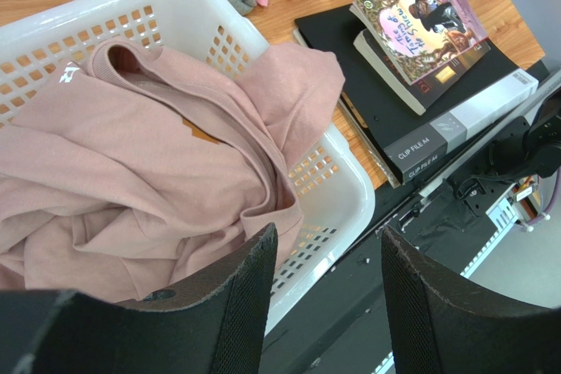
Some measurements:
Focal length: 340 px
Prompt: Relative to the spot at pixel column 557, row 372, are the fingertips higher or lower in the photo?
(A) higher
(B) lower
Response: (A)

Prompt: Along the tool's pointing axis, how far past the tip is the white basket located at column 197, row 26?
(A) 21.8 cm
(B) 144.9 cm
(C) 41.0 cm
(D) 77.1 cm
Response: (A)

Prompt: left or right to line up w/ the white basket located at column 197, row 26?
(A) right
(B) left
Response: (B)

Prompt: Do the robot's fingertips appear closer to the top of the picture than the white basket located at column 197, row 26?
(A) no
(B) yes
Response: (A)

